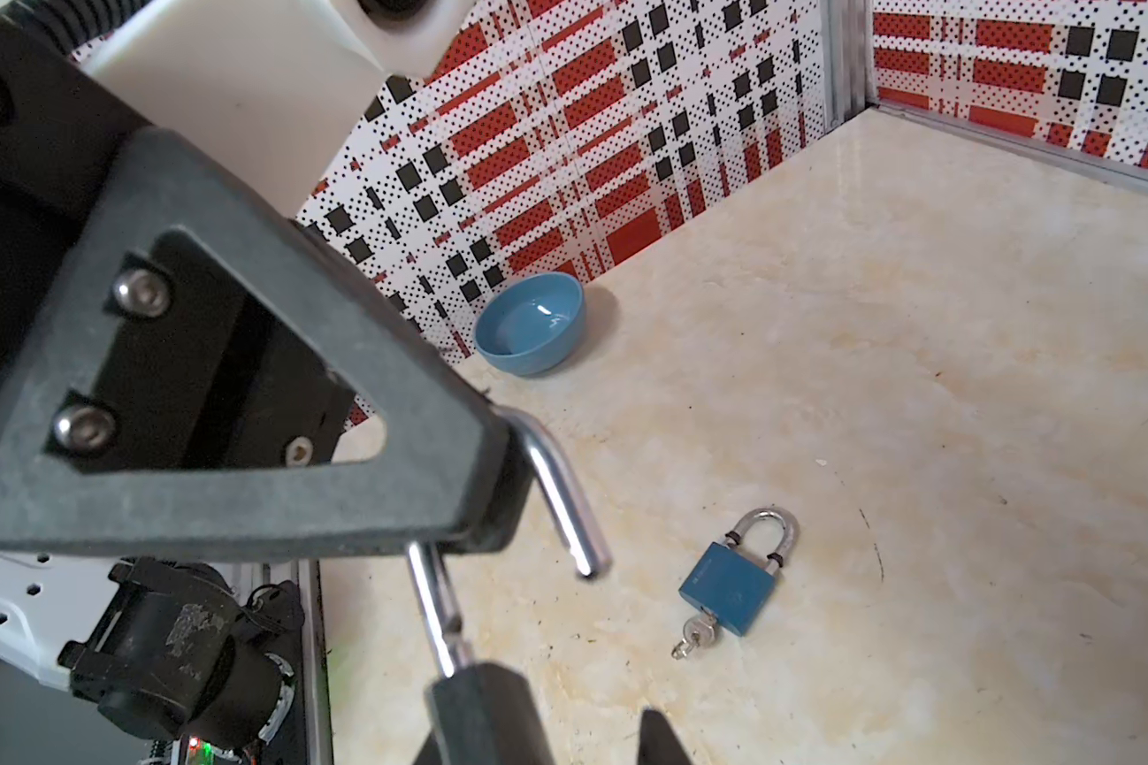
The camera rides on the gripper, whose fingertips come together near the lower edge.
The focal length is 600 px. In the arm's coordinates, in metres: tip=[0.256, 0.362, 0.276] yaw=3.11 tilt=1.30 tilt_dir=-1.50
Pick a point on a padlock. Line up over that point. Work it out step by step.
Padlock: at (726, 588)
Going straight down, the gripper lands at: (534, 756)
Gap right in the image ≈ 0.034 m
Gap up in the image ≈ 0.163 m
Image right, in the arm's axes = (cos(yaw), sin(yaw)) = (cos(3.11), sin(3.11)) = (-1.000, 0.032)
Image up, in the arm's axes = (-sin(yaw), cos(yaw)) = (-0.032, -1.000)
Move = gap right × image right + gap up × image up = 0.034 × (-1.000, 0.032) + 0.163 × (-0.032, -1.000) = (-0.039, -0.162) m
Target = tip + move = (0.256, 0.362) + (-0.039, -0.162) = (0.217, 0.200) m
Length of the move = √((-0.039)² + (-0.162)²) = 0.167 m
Already lined up (within 0.02 m)? 0.167 ≥ 0.02, so no
